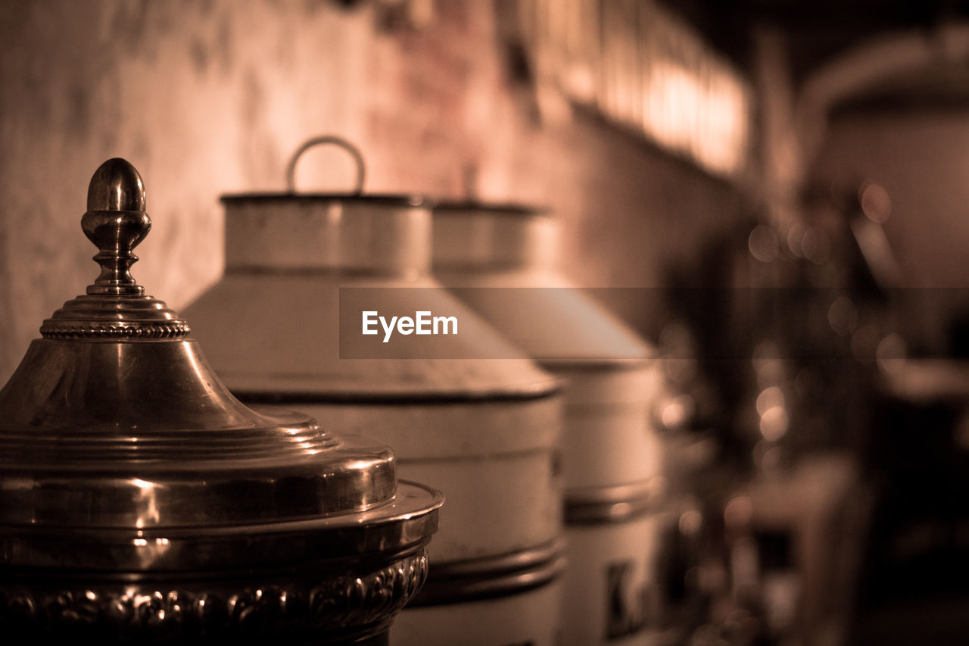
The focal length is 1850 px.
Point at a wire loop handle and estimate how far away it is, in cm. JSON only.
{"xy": [321, 142], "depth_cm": 90.9}
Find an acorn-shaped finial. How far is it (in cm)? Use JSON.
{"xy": [115, 225], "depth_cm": 67.1}
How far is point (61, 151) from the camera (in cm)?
98.1
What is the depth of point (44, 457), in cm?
62.0
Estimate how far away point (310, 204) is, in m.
0.846
